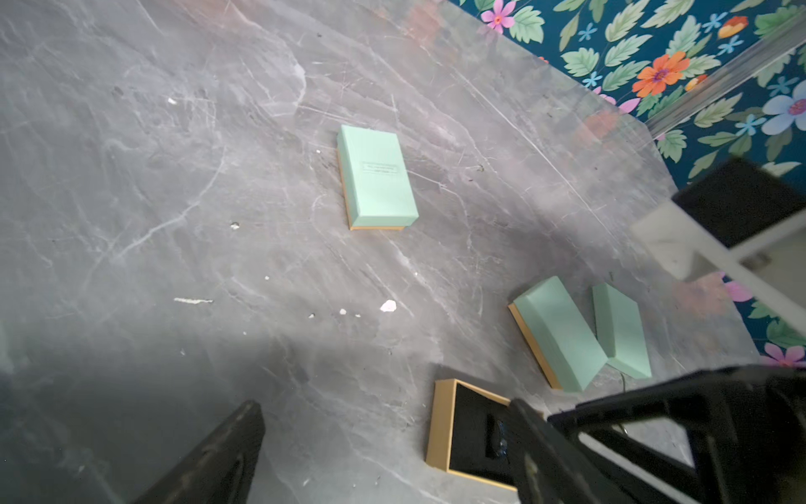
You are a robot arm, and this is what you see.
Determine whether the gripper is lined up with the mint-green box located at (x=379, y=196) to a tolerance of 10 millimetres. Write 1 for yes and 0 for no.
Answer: 0
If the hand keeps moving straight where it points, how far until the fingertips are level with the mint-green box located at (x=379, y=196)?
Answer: approx. 144 millimetres
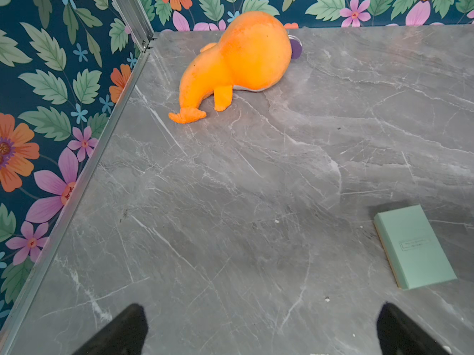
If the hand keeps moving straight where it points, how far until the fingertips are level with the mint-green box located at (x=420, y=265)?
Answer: approx. 127 millimetres
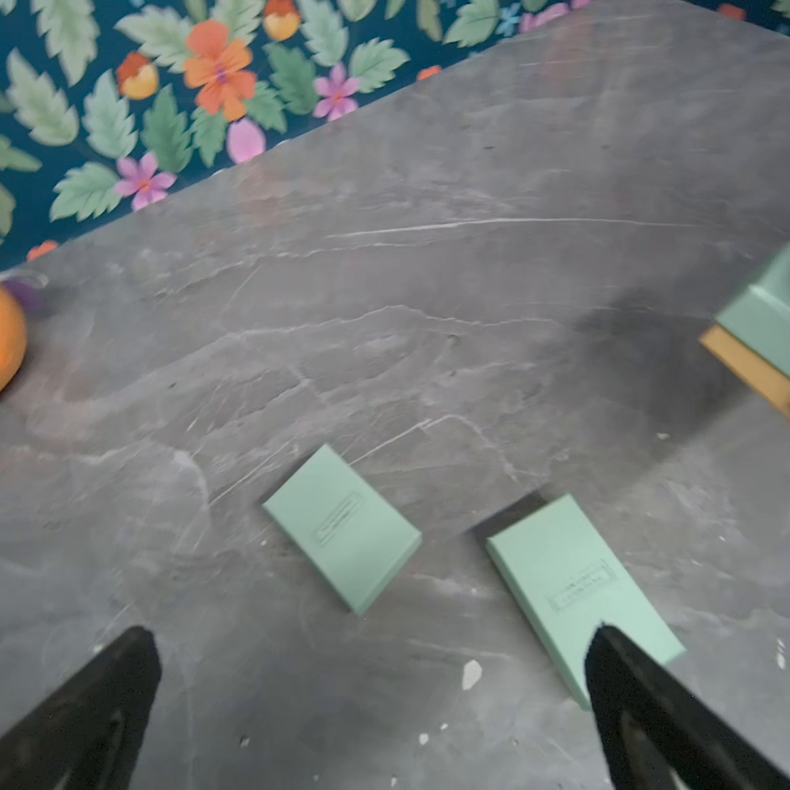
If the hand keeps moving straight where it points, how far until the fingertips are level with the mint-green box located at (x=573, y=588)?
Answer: approx. 89 millimetres
